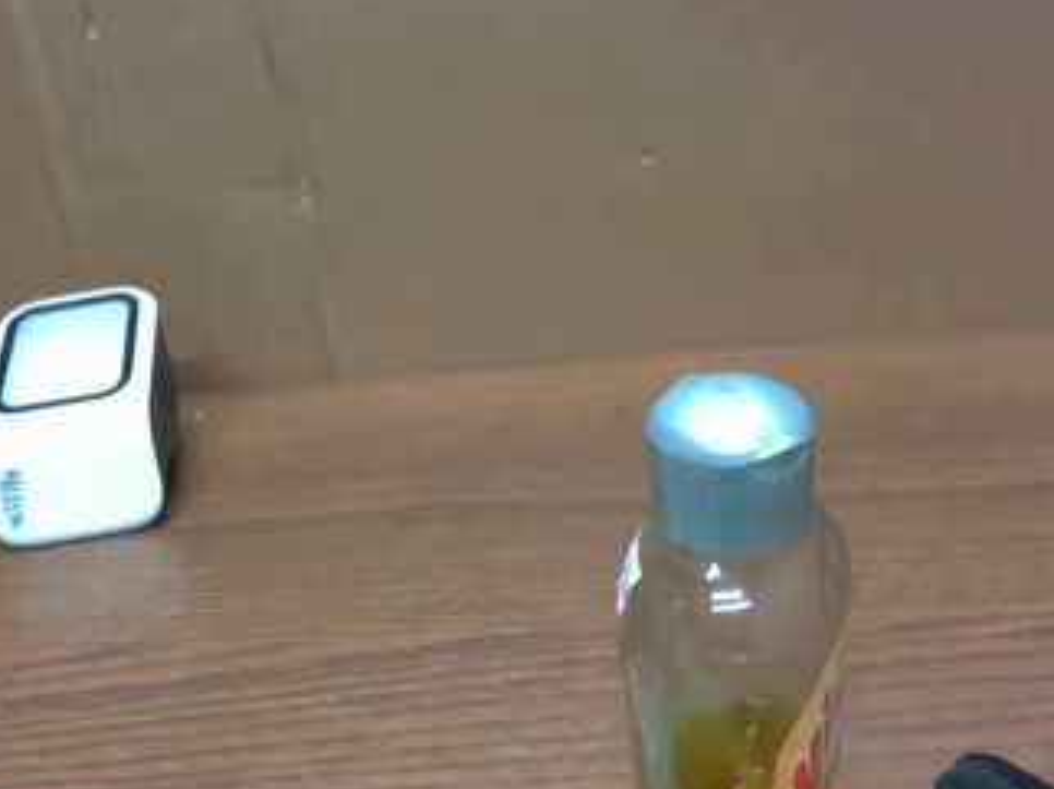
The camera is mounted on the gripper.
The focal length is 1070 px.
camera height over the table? About 0.257m.
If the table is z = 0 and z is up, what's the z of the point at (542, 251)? About 0.067m.
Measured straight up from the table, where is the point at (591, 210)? About 0.088m.
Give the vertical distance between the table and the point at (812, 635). About 0.118m.
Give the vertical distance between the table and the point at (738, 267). About 0.047m.
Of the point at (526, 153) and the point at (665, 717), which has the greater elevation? The point at (526, 153).
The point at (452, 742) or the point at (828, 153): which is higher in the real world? The point at (828, 153).
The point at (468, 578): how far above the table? About 0.000m.
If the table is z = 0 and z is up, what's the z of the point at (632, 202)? About 0.090m.
